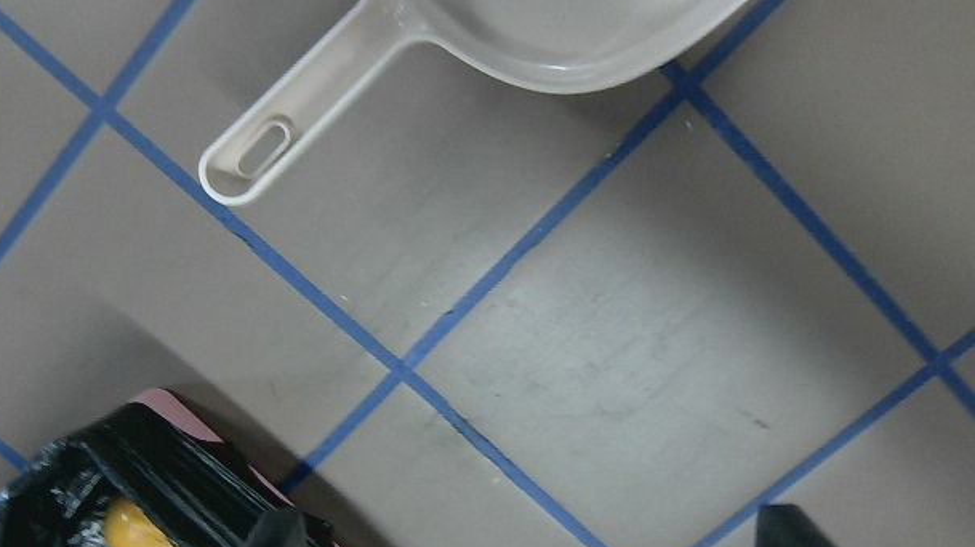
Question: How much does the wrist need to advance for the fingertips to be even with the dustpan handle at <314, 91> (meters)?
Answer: 0.237m

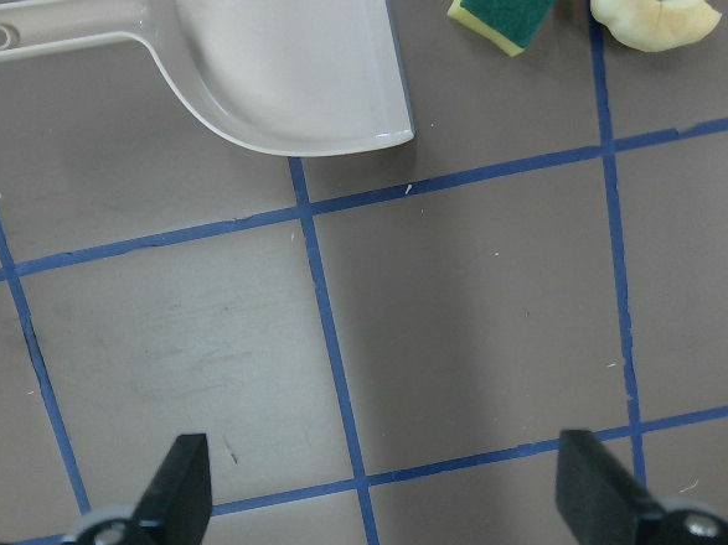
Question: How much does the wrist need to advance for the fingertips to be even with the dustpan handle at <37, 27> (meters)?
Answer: 0.224m

